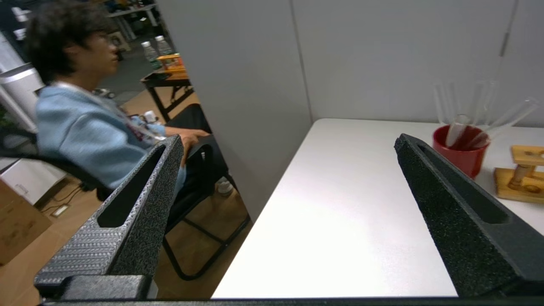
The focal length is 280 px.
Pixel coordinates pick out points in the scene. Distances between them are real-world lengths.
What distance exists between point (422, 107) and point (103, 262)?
2.332 ft

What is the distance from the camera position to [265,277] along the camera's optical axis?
450 millimetres

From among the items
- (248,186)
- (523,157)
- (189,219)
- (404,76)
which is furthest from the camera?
(189,219)

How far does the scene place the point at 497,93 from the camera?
55.4cm

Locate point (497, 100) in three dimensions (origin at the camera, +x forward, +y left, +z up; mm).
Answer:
(560, -471, 105)

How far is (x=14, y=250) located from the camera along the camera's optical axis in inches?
74.70

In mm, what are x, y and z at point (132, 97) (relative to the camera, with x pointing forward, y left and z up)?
(3444, 1727, 669)

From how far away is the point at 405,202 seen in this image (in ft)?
1.617

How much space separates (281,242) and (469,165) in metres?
0.343

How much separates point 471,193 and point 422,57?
589 millimetres

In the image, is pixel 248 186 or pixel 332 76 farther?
pixel 248 186

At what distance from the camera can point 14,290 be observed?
166.9 centimetres

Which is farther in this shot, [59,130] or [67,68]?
[67,68]

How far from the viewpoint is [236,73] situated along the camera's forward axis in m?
0.821

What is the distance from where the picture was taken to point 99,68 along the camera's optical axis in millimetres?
857

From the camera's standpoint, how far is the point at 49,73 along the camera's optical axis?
31.64 inches

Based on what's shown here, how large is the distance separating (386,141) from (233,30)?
0.484m

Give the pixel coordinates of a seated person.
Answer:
[85, 119]
